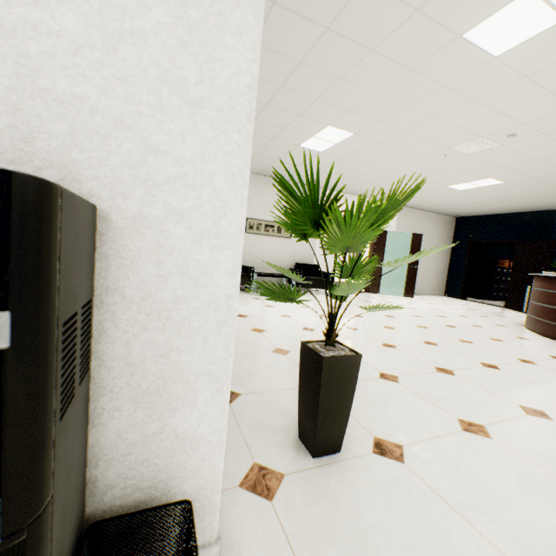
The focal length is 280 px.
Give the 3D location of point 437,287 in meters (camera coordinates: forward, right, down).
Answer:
(10.52, 6.03, 0.38)

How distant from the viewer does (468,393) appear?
2.38 metres

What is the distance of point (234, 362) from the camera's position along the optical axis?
2521 millimetres

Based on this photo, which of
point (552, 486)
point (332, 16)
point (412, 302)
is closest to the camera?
point (552, 486)

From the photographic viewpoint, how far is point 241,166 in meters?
0.80

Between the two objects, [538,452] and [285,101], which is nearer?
[538,452]

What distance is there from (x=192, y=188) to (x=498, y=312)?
9.42 metres

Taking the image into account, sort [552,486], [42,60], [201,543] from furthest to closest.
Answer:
1. [552,486]
2. [201,543]
3. [42,60]

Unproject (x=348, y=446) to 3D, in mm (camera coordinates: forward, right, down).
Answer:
(1551, 395, 938)

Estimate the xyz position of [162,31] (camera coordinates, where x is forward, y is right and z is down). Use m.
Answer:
(0.69, -0.29, -0.61)

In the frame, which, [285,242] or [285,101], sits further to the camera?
[285,242]

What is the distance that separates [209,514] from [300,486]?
50 cm

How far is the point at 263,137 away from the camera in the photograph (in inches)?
193

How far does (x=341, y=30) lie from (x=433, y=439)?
10.7 feet

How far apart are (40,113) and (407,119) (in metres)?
4.31

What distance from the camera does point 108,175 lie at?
682 mm

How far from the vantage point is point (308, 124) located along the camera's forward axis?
4.23m

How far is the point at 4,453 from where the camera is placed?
378 millimetres

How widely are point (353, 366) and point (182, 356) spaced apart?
0.93 meters

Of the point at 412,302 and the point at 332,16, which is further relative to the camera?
the point at 412,302

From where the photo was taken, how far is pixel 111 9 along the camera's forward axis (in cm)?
65

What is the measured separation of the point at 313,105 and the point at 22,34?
3701 millimetres

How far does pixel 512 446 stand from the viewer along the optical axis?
5.55 feet
